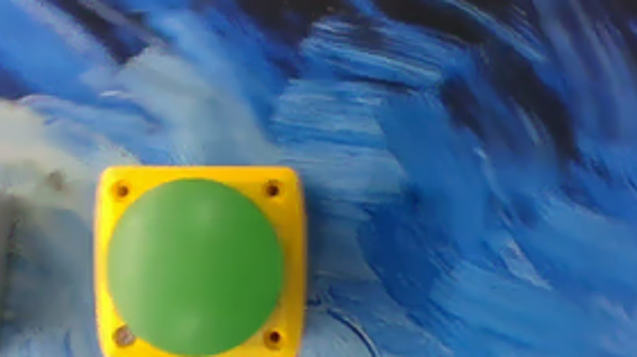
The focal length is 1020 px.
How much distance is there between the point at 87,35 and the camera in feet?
1.397

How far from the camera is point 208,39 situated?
427 millimetres

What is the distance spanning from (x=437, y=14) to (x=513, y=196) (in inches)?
3.22

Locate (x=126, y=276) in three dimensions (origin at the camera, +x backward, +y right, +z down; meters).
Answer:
(-0.338, -0.064, 0.033)

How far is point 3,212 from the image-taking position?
407 millimetres

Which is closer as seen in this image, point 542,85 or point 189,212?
point 189,212

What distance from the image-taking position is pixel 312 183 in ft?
1.399

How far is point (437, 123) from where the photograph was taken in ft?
1.408

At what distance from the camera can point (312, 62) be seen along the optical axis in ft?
1.406

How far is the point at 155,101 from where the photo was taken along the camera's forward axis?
1.396 feet

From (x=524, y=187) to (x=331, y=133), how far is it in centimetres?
8.3

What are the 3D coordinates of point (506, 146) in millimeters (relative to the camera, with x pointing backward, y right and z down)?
(-430, 78, -13)

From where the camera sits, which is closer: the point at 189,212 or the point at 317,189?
the point at 189,212

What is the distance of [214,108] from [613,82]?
16.5 cm

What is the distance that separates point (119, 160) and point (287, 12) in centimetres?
9.3

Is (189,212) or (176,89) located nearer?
(189,212)

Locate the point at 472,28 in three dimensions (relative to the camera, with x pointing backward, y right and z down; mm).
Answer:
(-432, 64, -62)

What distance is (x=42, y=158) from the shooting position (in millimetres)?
423

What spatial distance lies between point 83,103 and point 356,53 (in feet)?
0.378

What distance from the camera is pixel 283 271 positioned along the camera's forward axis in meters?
0.341

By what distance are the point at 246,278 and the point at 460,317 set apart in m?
0.123
